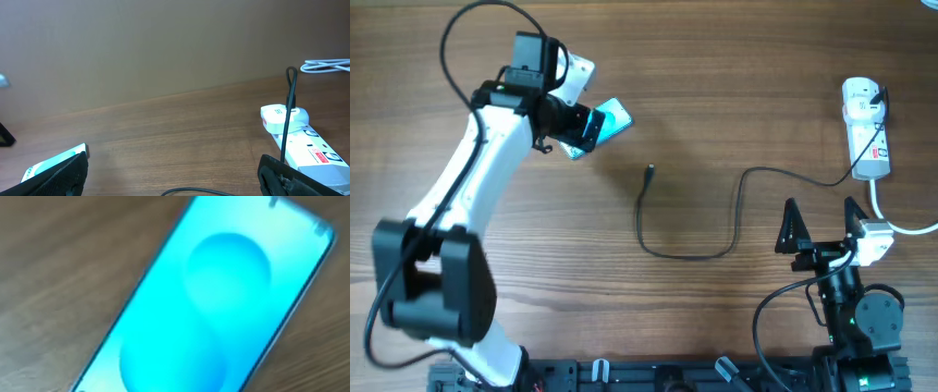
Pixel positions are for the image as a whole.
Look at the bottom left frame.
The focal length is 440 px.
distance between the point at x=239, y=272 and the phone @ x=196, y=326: 1.3in
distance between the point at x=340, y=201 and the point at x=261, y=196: 1.6in
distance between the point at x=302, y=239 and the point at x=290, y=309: 1.3in
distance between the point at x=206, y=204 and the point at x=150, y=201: 1.1in
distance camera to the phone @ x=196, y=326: 8.1in
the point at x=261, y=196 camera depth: 8.3in
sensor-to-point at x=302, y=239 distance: 8.2in
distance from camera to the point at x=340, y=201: 8.5in
